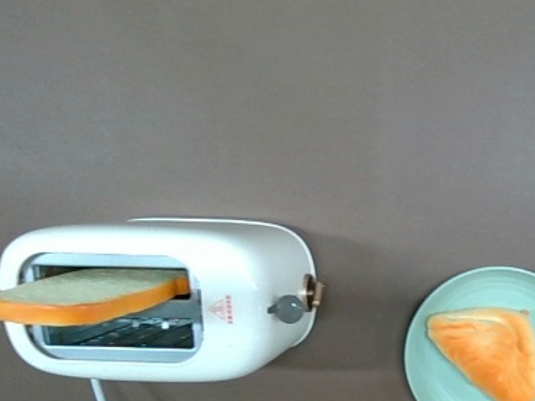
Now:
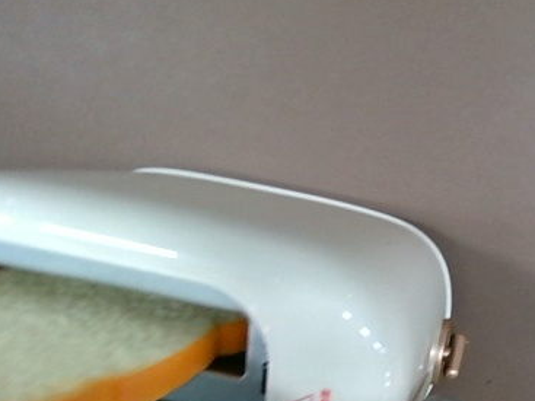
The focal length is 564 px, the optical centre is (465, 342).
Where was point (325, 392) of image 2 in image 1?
[228, 297]
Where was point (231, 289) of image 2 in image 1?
[176, 256]
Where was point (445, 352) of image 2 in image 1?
[309, 291]
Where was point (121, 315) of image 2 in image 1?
[129, 279]
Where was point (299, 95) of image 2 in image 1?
[208, 164]
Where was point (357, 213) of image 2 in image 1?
[250, 224]
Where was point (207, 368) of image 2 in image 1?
[173, 298]
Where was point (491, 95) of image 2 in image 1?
[315, 147]
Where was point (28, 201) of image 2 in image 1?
[79, 234]
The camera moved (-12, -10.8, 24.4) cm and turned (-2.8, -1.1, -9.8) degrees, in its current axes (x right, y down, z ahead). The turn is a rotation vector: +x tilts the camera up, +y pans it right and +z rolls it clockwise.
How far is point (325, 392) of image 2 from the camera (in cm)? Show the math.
Same point in image 1: (228, 297)
Lens distortion: small
With the camera's turn undone = (228, 297) rotated by (2.8, 1.1, 9.8) degrees = (252, 231)
Parallax in y = 231 - 392 = -161 px
Pixels from centre = 231 - 342 = -111 px
Depth = (focal length * move down - pixels from centre * move ahead) / parallax = (564 * (-10.8) - (-111) * 24.4) / (-161) = (-6091.2 - (-2708.4)) / (-161) = -3382.8 / (-161) = 21.0 cm
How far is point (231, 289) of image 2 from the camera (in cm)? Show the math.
Same point in image 1: (176, 256)
Lens distortion: small
With the camera's turn undone = (176, 256) rotated by (2.8, 1.1, 9.8) degrees = (208, 181)
Parallax in y = 181 - 289 = -108 px
Pixels from centre = 181 - 342 = -161 px
Depth = (focal length * move down - pixels from centre * move ahead) / parallax = (564 * (-10.8) - (-161) * 24.4) / (-108) = (-6091.2 - (-3928.4)) / (-108) = -2162.8 / (-108) = 20.0 cm
